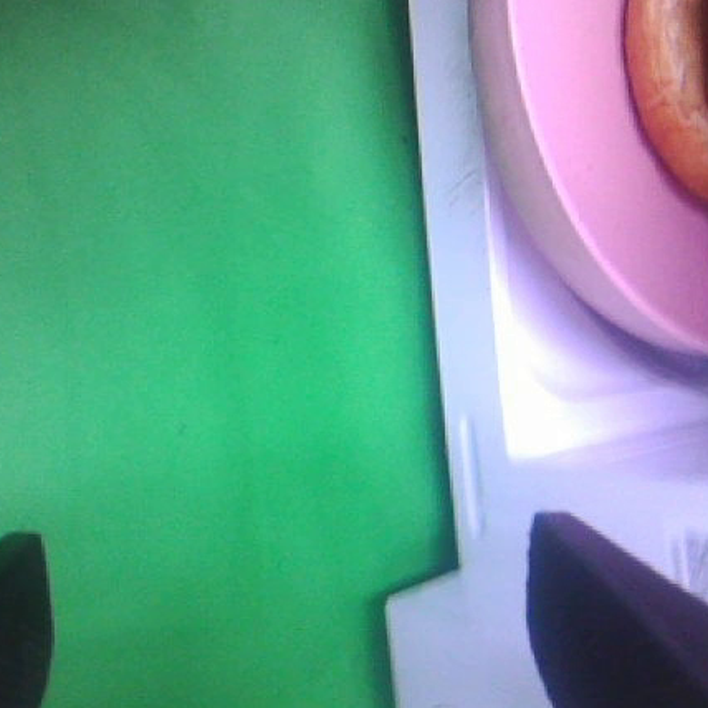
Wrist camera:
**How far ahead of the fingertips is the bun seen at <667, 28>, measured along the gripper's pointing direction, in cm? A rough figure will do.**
18 centimeters.

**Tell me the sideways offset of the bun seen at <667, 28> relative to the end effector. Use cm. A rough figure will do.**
Right 12 centimeters.

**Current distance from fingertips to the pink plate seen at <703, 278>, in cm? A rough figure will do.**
23 centimeters.

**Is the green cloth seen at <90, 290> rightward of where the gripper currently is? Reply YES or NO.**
NO.

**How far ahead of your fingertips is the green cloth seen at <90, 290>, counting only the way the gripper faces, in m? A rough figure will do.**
0.13 meters.

